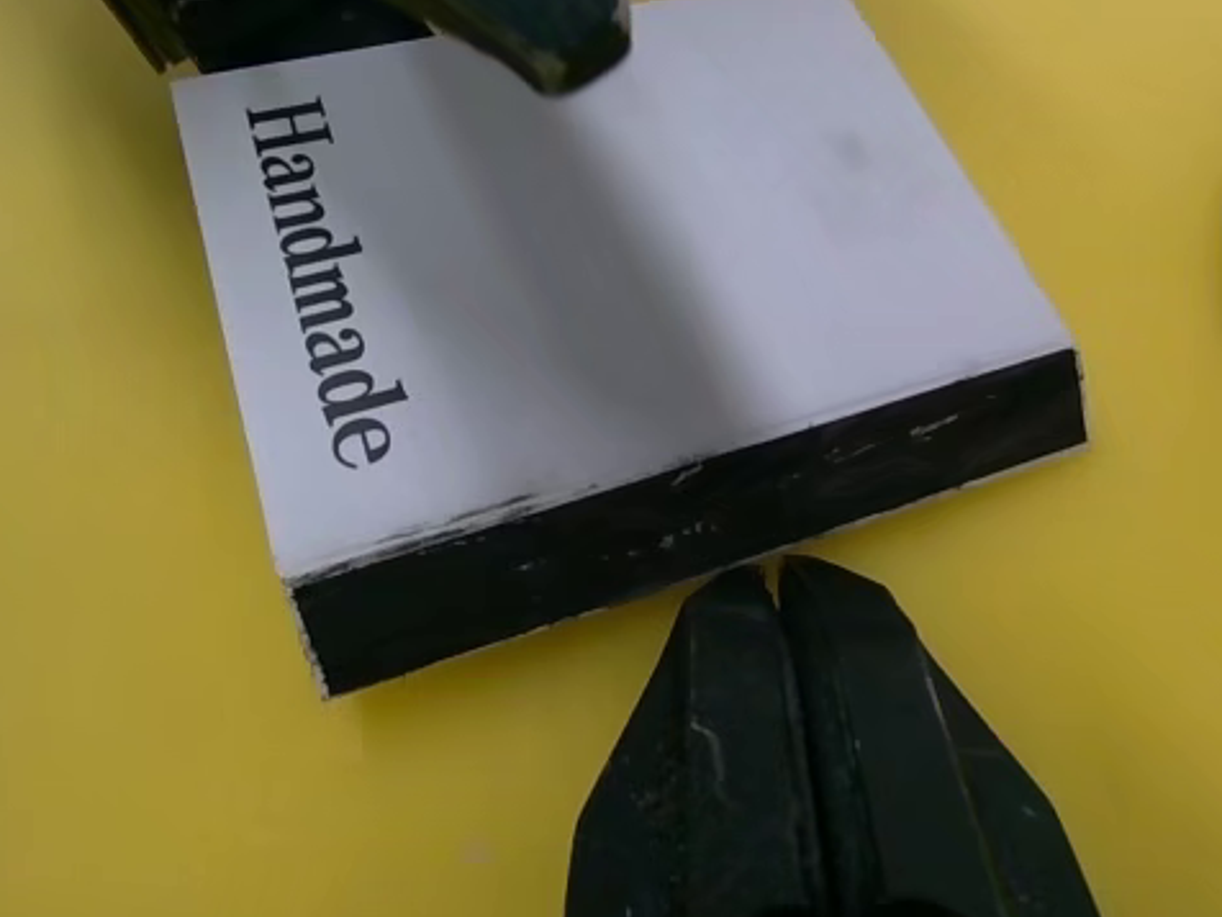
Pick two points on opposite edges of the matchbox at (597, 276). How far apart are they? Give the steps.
Real size ≈ 8.4 cm
Edge pixels: (240, 396), (953, 158)
Size in pixels = √((953 - 240)² + (396 - 158)²) = 752 px
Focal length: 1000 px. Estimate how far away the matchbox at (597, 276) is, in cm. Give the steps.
Depth = focal length · real size / size in pixels = 1000 · 8.4 / 752 = 11.2 cm
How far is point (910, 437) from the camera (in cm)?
10.2
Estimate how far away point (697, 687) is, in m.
0.08
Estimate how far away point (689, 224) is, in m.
0.11
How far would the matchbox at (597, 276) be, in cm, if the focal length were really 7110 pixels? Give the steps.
Depth = focal length · real size / size in pixels = 7110 · 8.4 / 752 = 79.4 cm
